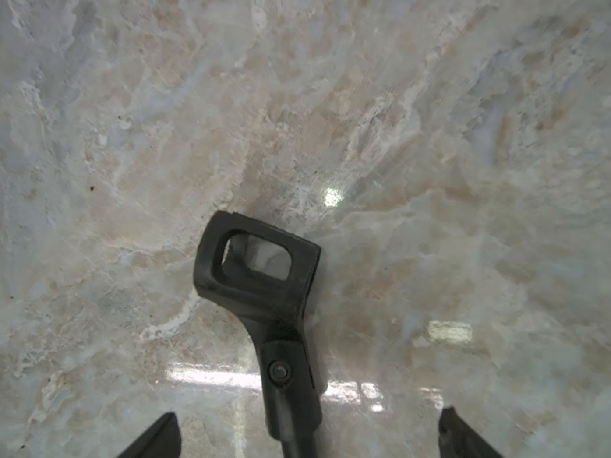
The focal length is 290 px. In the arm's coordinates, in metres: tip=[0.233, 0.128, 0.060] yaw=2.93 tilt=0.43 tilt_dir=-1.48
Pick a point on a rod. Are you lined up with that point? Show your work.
Rod: pixel (293, 375)
Spot straight below the gripper: (330, 360)
Gap right in the picture ≈ -0.014 m
Gap up in the picture ≈ 0.003 m
Picture right, in the arm's axes = (cos(yaw), sin(yaw)) = (cos(2.93), sin(2.93)) = (-0.978, 0.210)
Picture up, in the arm's axes = (-sin(yaw), cos(yaw)) = (-0.210, -0.978)
Move = gap right × picture right + gap up × picture up = -0.014 × (-0.978, 0.210) + 0.003 × (-0.210, -0.978) = (0.013, -0.006) m
New position = tip + move = (0.233, 0.128) + (0.013, -0.006) = (0.246, 0.122) m
Distance to move = √(0.013² + (-0.006)²) = 0.014 m
Lined up (within 0.02 m)? 0.014 < 0.02, so yes
